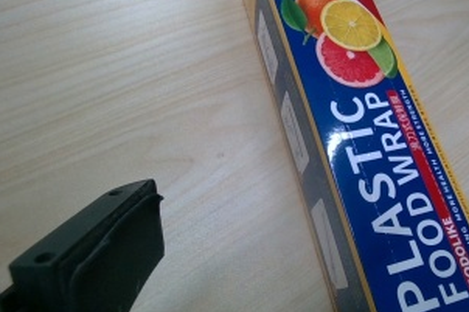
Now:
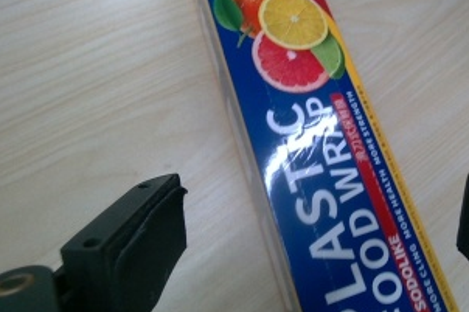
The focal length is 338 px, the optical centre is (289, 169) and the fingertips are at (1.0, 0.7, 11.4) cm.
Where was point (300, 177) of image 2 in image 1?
[362, 161]
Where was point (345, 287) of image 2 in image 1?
[405, 261]
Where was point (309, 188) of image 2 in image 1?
[370, 171]
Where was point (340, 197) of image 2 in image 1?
[398, 181]
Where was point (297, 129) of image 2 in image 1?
[358, 119]
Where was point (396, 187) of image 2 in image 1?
[447, 175]
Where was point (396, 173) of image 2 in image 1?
[446, 163]
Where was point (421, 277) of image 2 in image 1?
out of view
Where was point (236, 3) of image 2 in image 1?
[301, 8]
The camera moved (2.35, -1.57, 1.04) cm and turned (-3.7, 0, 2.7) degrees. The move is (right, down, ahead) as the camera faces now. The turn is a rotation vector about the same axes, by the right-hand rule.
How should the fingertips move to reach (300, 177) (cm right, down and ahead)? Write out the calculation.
Match in image 1: (362, 161)
Lens distortion: small
Corrected for the turn = (362, 161) rotated by (3.7, 0, -2.7) degrees = (361, 136)
Disparity in x = 361 − 300 = 61 px
Pixels from centre = 361 − 289 = 72 px
Depth = (focal length × move right − pixels from centre × move ahead) / disparity = (338 × 2.35 − 72 × 1.04) / 61 = (794.3 − 74.88) / 61 = 719.42 / 61 = 11.8 cm
Right of the camera = (x − centre x) × depth / focal length = (300 − 289) × 11.8 / 338 = 0.4 cm
Down from the camera = (y − centre y) × depth / focal length = (177 − 169) × 11.8 / 338 = 0.3 cm
From the fingertips = (right, down, depth) − fingertips = (0.4, 0.3, 11.8) − (1.0, 0.7, 11.4) = (-0.6, -0.4, 0.4) cm
Would closing now pinch that exact spot? maybe
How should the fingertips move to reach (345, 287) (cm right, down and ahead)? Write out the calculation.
Match in image 1: (405, 261)
Lens distortion: small
Corrected for the turn = (405, 261) rotated by (3.7, 0, -2.7) degrees = (407, 232)
Disparity in x = 407 − 345 = 62 px
Pixels from centre = 407 − 289 = 118 px
Depth = (focal length × move right − pixels from centre × move ahead) / disparity = (338 × 2.35 − 118 × 1.04) / 62 = (794.3 − 122.72) / 62 = 671.58 / 62 = 10.8 cm
Right of the camera = (x − centre x) × depth / focal length = (345 − 289) × 10.8 / 338 = 1.8 cm
Down from the camera = (y − centre y) × depth / focal length = (287 − 169) × 10.8 / 338 = 3.8 cm
From the fingertips = (right, down, depth) − fingertips = (1.8, 3.8, 10.8) − (1.0, 0.7, 11.4) = (0.8, 3.1, -0.6) cm
Would closing now pinch that exact spot? no
